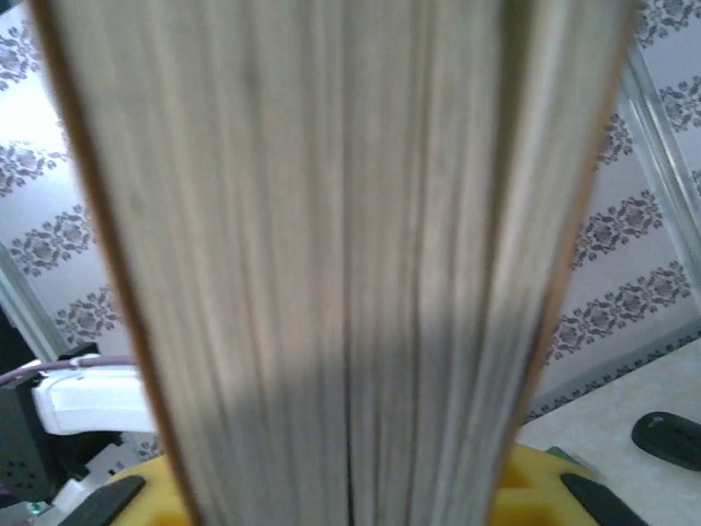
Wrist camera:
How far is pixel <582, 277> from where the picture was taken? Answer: 0.720 m
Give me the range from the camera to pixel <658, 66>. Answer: 0.618 m
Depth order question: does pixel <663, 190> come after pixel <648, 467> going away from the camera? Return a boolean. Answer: true
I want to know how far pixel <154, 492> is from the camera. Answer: 0.060 m
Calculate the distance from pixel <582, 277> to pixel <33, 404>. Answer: 0.760 m
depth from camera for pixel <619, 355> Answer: 0.739 m
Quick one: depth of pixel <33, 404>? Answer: 0.378 m
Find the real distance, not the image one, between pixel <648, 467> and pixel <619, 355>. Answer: 0.273 m
